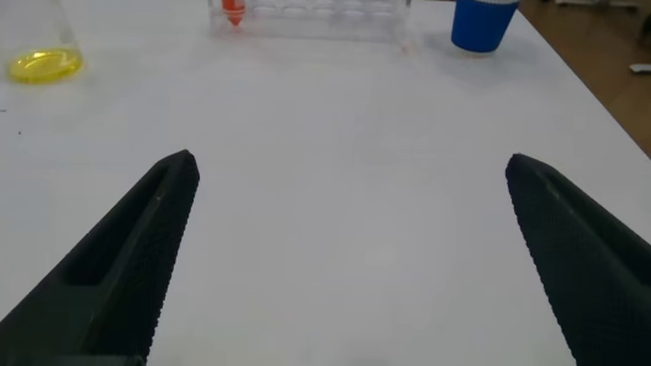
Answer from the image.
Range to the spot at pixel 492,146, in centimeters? roughly 36.8 cm
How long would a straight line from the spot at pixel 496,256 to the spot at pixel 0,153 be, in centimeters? roughly 40.3 cm
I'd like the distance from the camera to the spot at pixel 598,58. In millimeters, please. roughly 2142 mm
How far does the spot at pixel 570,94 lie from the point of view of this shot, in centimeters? roughly 44.0 cm
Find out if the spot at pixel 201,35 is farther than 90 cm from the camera no
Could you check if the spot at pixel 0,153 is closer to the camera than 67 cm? yes
